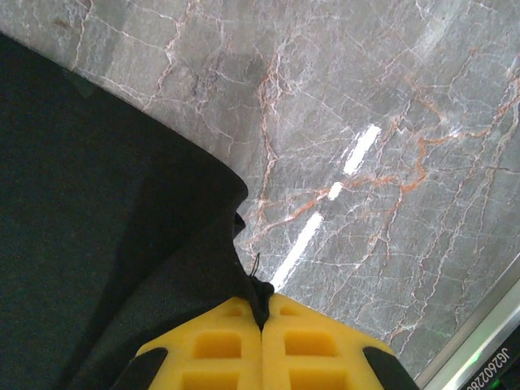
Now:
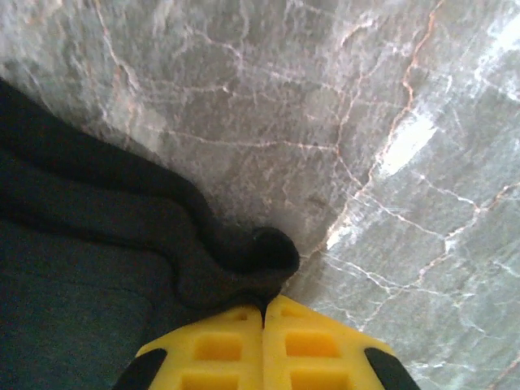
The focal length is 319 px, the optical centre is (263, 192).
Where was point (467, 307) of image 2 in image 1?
[207, 112]
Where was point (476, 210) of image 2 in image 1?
[175, 23]
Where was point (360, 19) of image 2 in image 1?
out of view
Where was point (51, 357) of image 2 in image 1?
out of view
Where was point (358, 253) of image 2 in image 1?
[106, 66]
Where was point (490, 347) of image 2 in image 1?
[242, 151]
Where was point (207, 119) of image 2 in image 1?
out of view
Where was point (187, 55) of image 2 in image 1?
out of view
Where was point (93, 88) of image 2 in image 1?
out of view
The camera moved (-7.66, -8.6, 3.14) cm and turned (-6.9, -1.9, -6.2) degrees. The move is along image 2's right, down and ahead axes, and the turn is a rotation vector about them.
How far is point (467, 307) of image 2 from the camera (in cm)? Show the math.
In image 1: (207, 112)
Lens distortion: small
With the camera's turn undone = (207, 112) rotated by (6.9, 1.9, 6.2) degrees = (227, 65)
Shift in y = 65 - 307 = -242 px
Pixels from centre = 65 - 192 = -127 px
Depth = (focal length * move down - pixels from centre * move ahead) / shift = (319 * (-8.6) - (-127) * 3.14) / (-242) = (-2743.4 - (-398.78)) / (-242) = -2344.62 / (-242) = 9.7 cm
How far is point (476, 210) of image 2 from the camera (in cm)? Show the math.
In image 1: (175, 23)
Lens distortion: small
With the camera's turn undone = (175, 23) rotated by (6.9, 1.9, 6.2) degrees = (202, -37)
Shift in x = 202 - 476 = -274 px
Pixels from centre = 202 - 263 = -61 px
Depth = (focal length * move right - pixels from centre * move ahead) / shift = (319 * (-7.66) - (-61) * 3.14) / (-274) = (-2443.54 - (-191.54)) / (-274) = -2252 / (-274) = 8.2 cm
